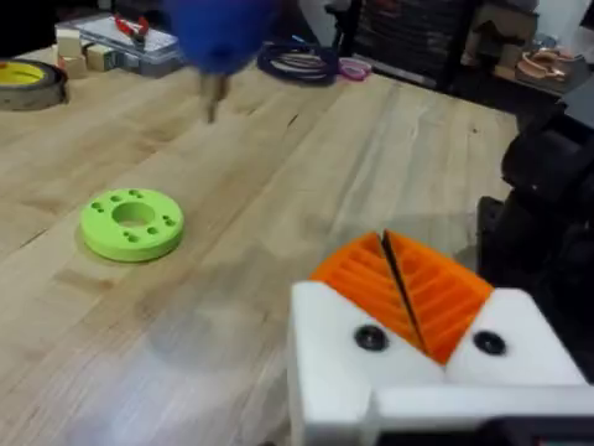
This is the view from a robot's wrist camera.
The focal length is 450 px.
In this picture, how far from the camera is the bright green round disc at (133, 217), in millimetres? 422 millimetres
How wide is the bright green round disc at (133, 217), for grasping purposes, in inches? 3.3 inches
